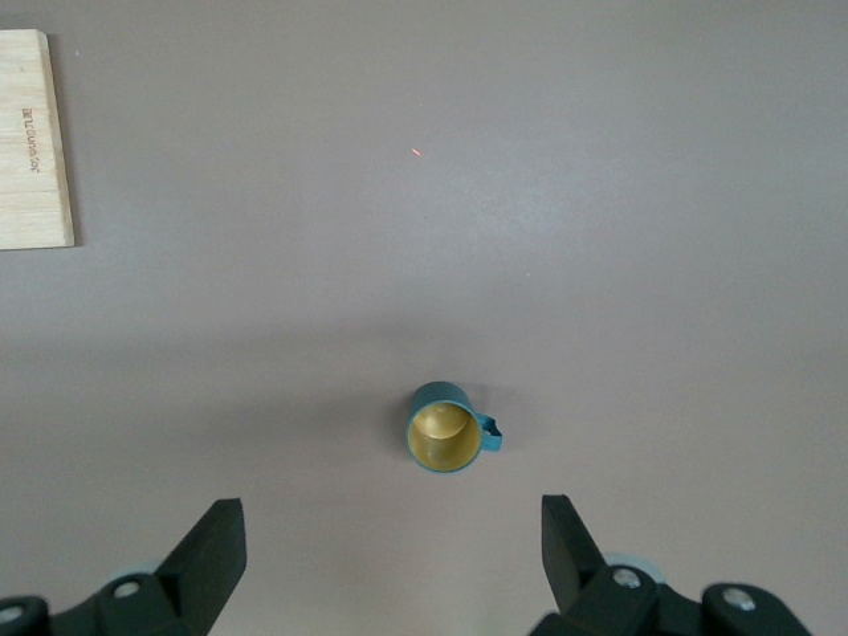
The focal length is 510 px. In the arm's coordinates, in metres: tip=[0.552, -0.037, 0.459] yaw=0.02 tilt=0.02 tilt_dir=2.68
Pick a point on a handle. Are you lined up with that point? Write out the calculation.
Handle: pixel (493, 437)
Spot straight below the gripper: (420, 328)
Offset right in the picture ~ 0.079 m
Offset up in the picture ~ -0.113 m
Picture right, in the arm's axes = (cos(yaw), sin(yaw)) = (cos(0.02), sin(0.02)) = (1.000, 0.020)
Picture up, in the arm's axes = (-sin(yaw), cos(yaw)) = (-0.020, 1.000)
Move = offset right * picture right + offset up * picture up = 0.079 * (1.000, 0.020) + (-0.113) * (-0.020, 1.000) = (0.081, -0.111) m
Target = tip + move = (0.552, -0.037) + (0.081, -0.111) = (0.633, -0.148) m
Distance to move = sqrt(0.081**2 + (-0.111)**2) = 0.137 m
Lined up (within 0.02 m)? 0.137 >= 0.02, so no
